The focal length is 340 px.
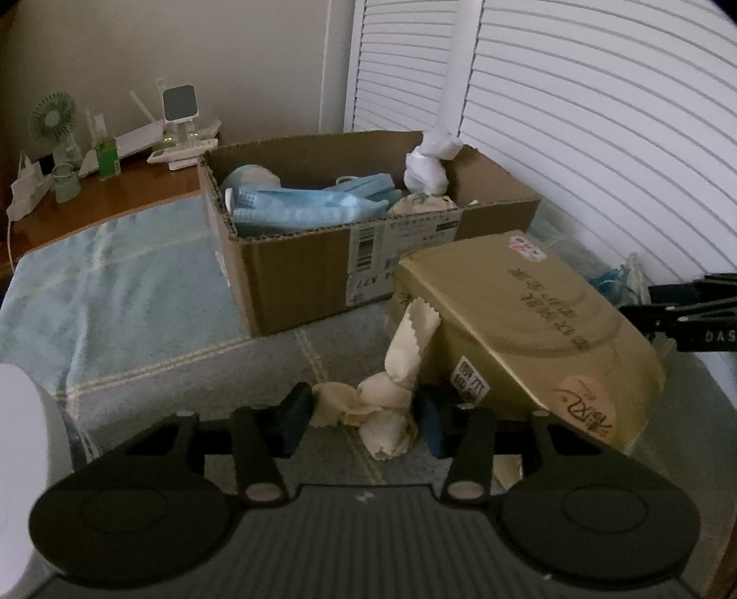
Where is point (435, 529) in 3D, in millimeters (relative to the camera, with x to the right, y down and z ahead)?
(12, 37, 49)

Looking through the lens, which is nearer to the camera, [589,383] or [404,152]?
[589,383]

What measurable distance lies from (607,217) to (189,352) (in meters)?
0.396

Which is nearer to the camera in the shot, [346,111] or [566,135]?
[566,135]

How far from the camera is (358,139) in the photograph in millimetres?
271

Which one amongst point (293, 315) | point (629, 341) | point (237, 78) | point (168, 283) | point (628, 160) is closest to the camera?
point (629, 341)

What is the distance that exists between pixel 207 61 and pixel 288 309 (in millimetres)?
768

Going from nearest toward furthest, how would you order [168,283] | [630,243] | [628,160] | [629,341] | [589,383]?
[589,383] < [629,341] < [168,283] < [628,160] < [630,243]

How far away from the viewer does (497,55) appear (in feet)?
1.088

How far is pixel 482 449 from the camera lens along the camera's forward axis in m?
0.074

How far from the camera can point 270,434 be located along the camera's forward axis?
91mm

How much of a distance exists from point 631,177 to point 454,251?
26.0 cm

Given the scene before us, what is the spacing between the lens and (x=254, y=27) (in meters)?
0.571

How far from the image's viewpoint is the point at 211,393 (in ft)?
0.533

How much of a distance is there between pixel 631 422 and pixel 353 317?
0.163 meters

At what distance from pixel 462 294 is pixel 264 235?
3.87 inches

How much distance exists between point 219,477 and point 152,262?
0.597 feet

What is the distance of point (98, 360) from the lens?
164 millimetres

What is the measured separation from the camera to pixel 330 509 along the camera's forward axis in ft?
0.178

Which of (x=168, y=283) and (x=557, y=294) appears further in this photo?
(x=168, y=283)

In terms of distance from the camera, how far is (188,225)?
0.884ft

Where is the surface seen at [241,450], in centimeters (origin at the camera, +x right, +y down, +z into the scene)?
(-3.0, 3.4, 7.4)

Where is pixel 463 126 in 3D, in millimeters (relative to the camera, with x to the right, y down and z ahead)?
(144, -267, 437)
